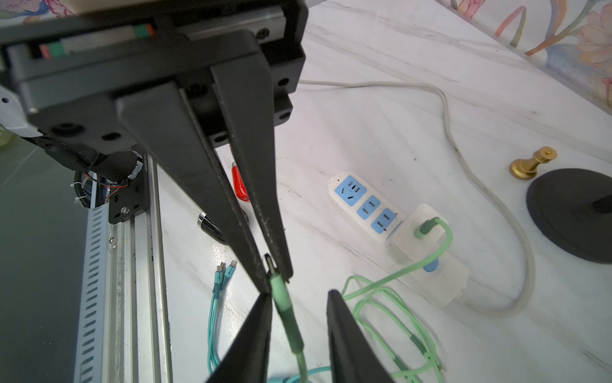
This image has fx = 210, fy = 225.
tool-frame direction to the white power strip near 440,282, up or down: Down.
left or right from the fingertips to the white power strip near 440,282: Right.
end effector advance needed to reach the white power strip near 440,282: 106 mm.
